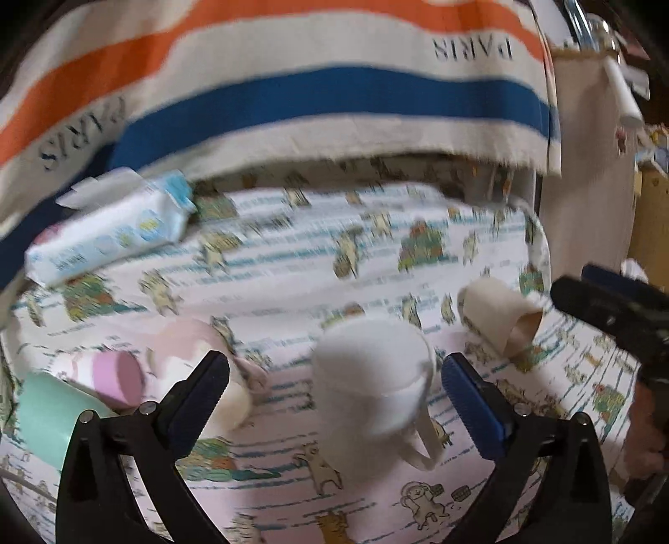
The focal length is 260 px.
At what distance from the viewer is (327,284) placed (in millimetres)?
274

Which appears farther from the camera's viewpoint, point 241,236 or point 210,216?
point 210,216

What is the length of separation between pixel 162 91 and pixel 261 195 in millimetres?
188

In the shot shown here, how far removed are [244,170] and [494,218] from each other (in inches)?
15.11

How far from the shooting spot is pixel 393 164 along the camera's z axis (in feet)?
1.360

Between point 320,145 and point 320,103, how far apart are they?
49 mm

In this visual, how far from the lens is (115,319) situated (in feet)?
0.659

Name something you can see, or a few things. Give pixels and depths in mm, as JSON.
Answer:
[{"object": "white mug", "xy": [371, 385], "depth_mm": 122}, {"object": "cat-print cloth", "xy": [293, 268], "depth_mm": 252}]

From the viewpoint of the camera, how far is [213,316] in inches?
9.62

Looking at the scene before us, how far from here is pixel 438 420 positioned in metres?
0.201

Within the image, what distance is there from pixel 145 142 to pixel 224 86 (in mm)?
107

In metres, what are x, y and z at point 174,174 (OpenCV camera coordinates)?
(-0.184, -0.122, 0.239)

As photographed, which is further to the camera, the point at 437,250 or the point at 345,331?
the point at 437,250

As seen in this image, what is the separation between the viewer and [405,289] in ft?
1.051

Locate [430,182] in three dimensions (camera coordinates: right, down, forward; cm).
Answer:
(17.5, -17.3, 41.2)

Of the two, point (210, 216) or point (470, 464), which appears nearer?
point (470, 464)

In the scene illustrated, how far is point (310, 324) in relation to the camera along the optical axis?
0.293 metres

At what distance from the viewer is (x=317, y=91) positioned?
223 mm
